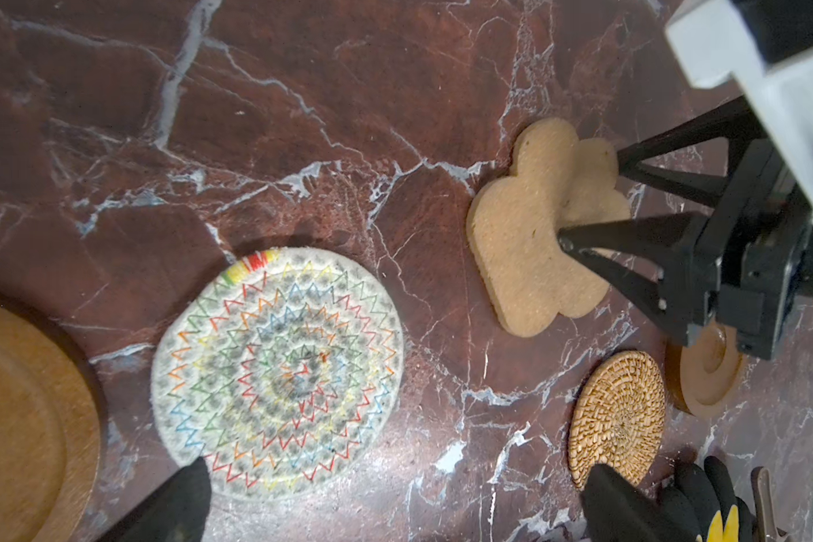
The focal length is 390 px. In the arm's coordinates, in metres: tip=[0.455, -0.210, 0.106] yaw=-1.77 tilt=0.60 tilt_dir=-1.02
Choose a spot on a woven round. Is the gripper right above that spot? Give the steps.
Woven round: pixel (279, 359)
Where the gripper would land: (302, 376)
Offset right in the picture ~ -0.010 m
Offset up in the picture ~ 0.008 m
Picture right, in the arm's axes = (cos(yaw), sin(yaw)) = (cos(-1.77), sin(-1.77)) = (-0.198, -0.980)
Picture up, in the arm's axes = (-sin(yaw), cos(yaw)) = (0.980, -0.198)
Move = offset right * picture right + offset up * picture up = -0.010 * (-0.198, -0.980) + 0.008 * (0.980, -0.198) = (0.010, 0.008) m
Target = tip + move = (0.455, -0.210) + (0.010, 0.008) = (0.465, -0.202) m
Length of the move = sqrt(0.010**2 + 0.008**2) = 0.013 m
Lined up (within 0.02 m)? 0.013 < 0.02, so yes
